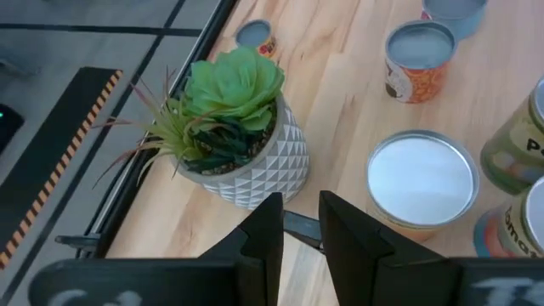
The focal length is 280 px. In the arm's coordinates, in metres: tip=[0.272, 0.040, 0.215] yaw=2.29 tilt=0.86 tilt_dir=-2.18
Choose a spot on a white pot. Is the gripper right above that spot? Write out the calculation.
White pot: at (230, 137)
Going straight down, the gripper lands at: (339, 263)
Gap right in the picture ≈ -0.070 m
Gap up in the picture ≈ 0.085 m
Picture right, in the arm's axes = (cos(yaw), sin(yaw)) = (cos(2.29), sin(2.29)) = (-0.659, 0.752)
Picture up, in the arm's axes = (-sin(yaw), cos(yaw)) = (-0.752, -0.659)
Move = gap right × picture right + gap up × picture up = -0.070 × (-0.659, 0.752) + 0.085 × (-0.752, -0.659) = (-0.018, -0.109) m
Target = tip + move = (0.272, 0.040) + (-0.018, -0.109) = (0.254, -0.069) m
Length of the move = √((-0.018)² + (-0.109)²) = 0.110 m
Lined up (within 0.02 m)? 0.110 ≥ 0.02, so no
